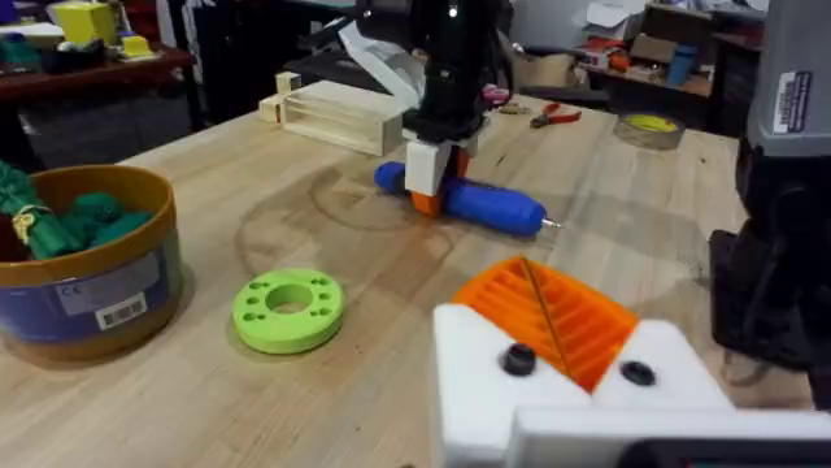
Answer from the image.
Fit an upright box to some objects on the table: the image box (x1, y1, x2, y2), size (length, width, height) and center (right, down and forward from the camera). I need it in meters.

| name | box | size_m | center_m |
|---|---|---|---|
| green plastic ring | [232, 269, 344, 354] | [0.084, 0.077, 0.021] | [-0.102, 0.066, 0.382] |

